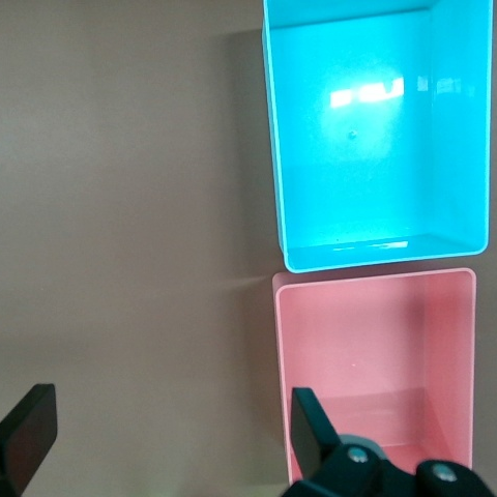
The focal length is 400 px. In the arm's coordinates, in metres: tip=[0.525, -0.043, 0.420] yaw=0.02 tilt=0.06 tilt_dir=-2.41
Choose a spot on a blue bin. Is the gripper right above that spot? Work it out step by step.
Blue bin: pixel (275, 155)
Going straight down, the gripper lands at: (205, 247)
Error right in the image ≈ 0.087 m
Error up in the image ≈ 0.121 m
Image right, in the arm's axes = (cos(yaw), sin(yaw)) = (cos(0.02), sin(0.02)) = (1.000, 0.020)
Image up, in the arm's axes = (-sin(yaw), cos(yaw)) = (-0.020, 1.000)
Move = error right × image right + error up × image up = 0.087 × (1.000, 0.020) + 0.121 × (-0.020, 1.000) = (0.085, 0.123) m
Target = tip + move = (0.525, -0.043) + (0.085, 0.123) = (0.610, 0.080) m
Distance to move = √(0.085² + 0.123²) = 0.150 m
Lined up (within 0.02 m)? 0.150 ≥ 0.02, so no
